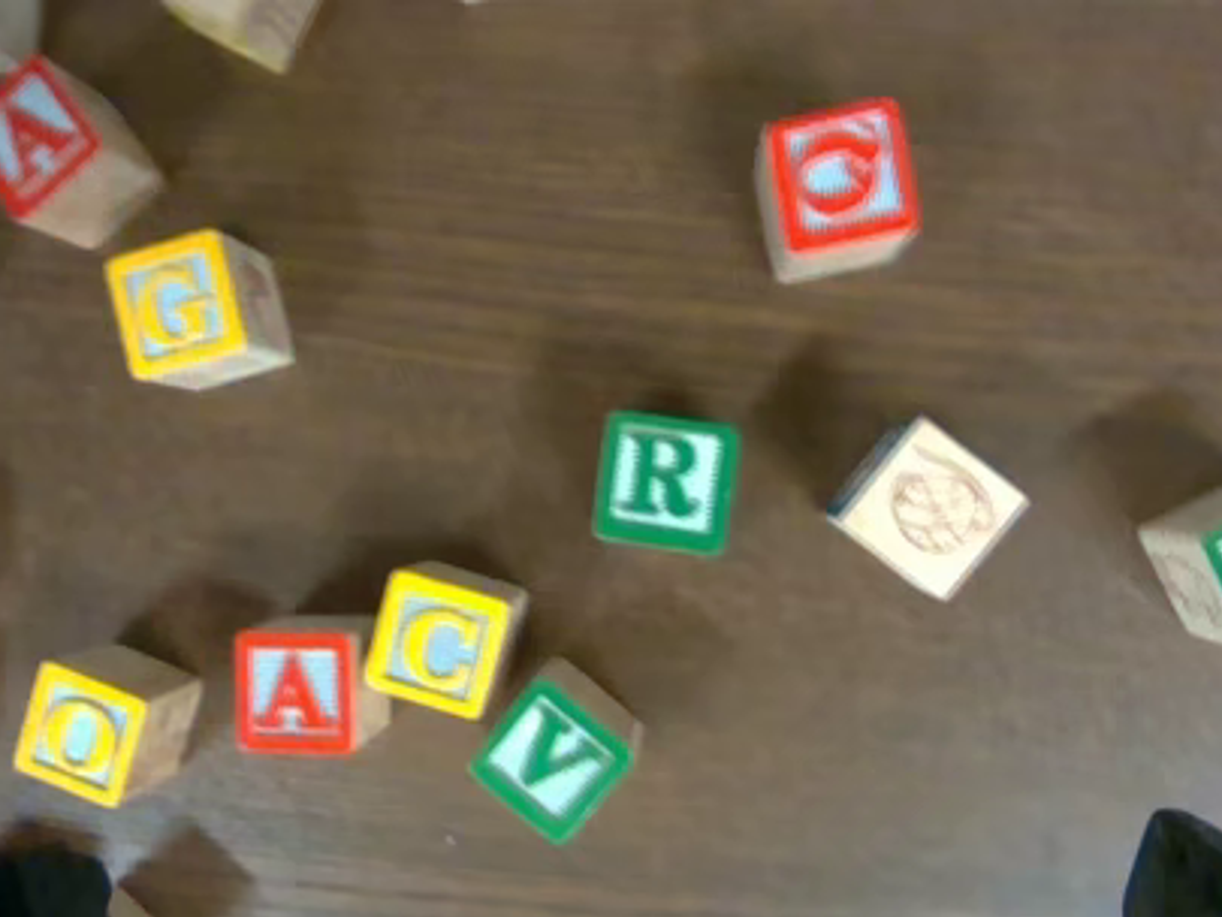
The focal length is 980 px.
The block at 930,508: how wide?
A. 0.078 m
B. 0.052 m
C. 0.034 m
C.
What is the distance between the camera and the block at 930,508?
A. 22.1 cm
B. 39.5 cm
A.
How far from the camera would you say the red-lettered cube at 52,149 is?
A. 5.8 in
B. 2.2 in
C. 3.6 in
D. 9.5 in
D.
